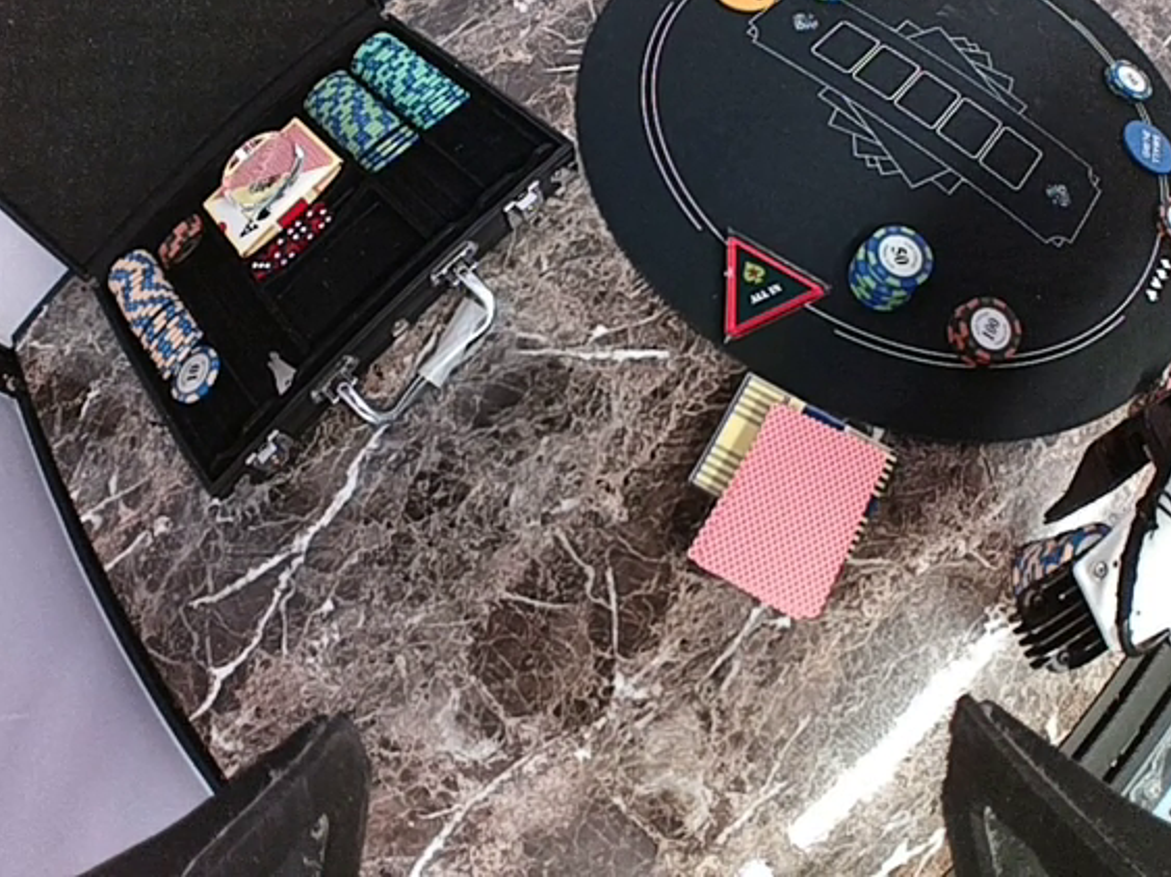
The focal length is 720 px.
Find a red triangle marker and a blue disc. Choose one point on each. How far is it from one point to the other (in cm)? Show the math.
Red triangle marker: pixel (766, 289), depth ~ 39.9 cm
Blue disc: pixel (1149, 148), depth ~ 42.3 cm
Difference across the image ~ 33.5 cm
Depth difference = 42.3 - 39.9 = 2.4 cm
Total distance = sqrt(difference across the image**2 + depth difference**2) = sqrt(33.5**2 + 2.4**2) = 33.6 cm
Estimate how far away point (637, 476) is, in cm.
37.7
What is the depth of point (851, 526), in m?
0.33
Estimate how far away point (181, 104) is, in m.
0.39
